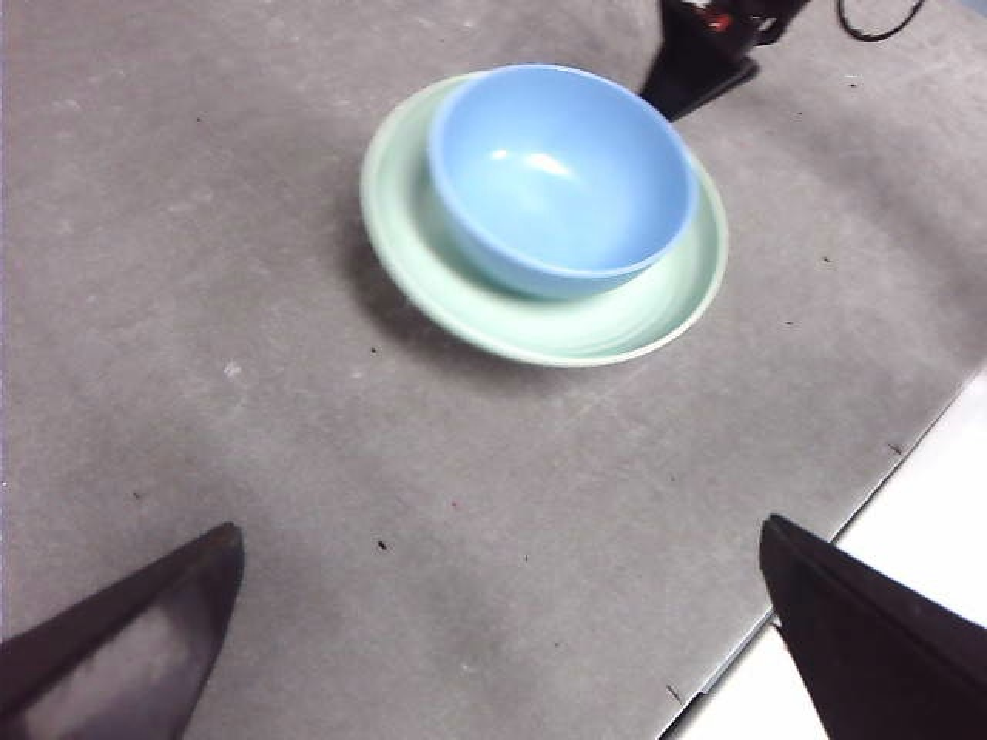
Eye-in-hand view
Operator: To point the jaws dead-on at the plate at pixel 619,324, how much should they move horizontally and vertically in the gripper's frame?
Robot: 6.6 centimetres to the right and 4.7 centimetres down.
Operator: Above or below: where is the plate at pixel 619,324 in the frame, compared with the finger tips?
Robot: Above.
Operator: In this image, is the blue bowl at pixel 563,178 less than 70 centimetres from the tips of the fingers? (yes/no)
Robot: Yes.
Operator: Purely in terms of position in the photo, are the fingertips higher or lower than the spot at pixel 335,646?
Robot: Higher.
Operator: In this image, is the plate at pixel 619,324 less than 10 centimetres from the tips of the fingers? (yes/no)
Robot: No.
